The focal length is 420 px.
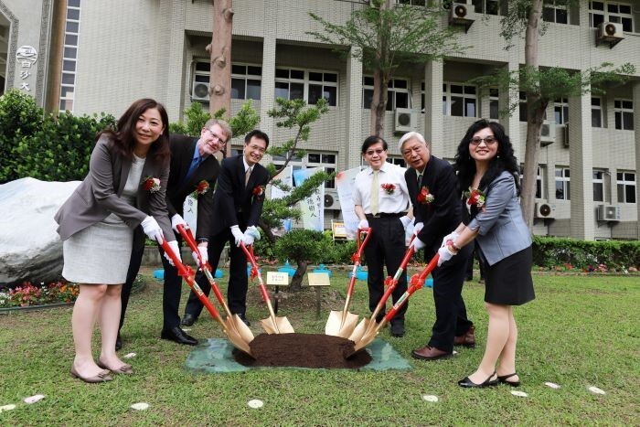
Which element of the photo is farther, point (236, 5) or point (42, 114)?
point (236, 5)

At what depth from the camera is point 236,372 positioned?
2.41 metres

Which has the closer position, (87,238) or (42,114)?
(87,238)

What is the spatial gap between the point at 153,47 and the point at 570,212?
14.5 meters

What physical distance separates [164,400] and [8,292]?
3.25 m

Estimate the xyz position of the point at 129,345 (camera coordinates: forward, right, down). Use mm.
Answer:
(2969, -1344, 928)

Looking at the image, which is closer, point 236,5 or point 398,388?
point 398,388

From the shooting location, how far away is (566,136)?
14.6 m

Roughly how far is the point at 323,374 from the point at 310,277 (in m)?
1.36

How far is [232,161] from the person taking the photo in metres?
3.64

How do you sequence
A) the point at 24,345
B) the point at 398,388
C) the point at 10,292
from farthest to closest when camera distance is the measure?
the point at 10,292
the point at 24,345
the point at 398,388

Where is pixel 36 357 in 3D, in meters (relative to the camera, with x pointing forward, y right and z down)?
(2.68, -1.80, 0.91)

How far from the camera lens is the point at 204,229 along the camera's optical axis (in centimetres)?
331

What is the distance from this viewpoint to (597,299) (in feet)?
18.6

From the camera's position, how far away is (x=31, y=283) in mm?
4422

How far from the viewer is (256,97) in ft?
43.0

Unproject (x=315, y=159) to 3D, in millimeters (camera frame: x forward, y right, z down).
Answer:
(13148, -128, -1684)

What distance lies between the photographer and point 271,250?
4.91 m

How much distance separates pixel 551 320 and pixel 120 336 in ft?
12.9

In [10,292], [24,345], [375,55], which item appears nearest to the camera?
[24,345]

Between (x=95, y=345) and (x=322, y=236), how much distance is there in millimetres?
2496

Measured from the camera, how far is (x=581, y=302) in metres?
5.38

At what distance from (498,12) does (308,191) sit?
12.2 m
